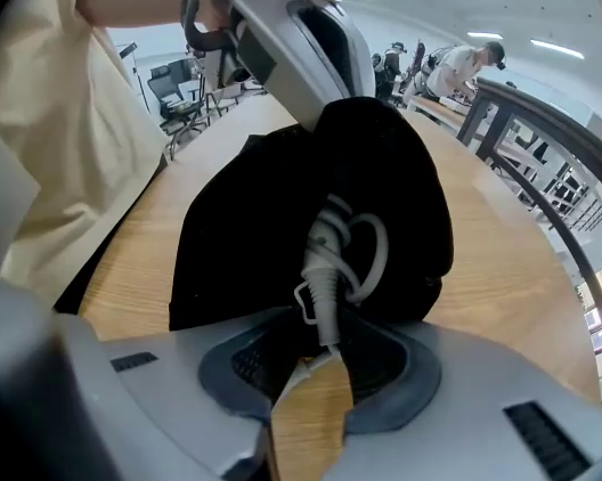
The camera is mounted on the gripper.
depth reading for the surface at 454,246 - 16 cm
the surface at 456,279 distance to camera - 14 cm
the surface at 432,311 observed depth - 13 cm
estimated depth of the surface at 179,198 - 21 cm
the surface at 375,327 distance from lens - 7 cm
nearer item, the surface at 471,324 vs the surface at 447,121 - the surface at 471,324
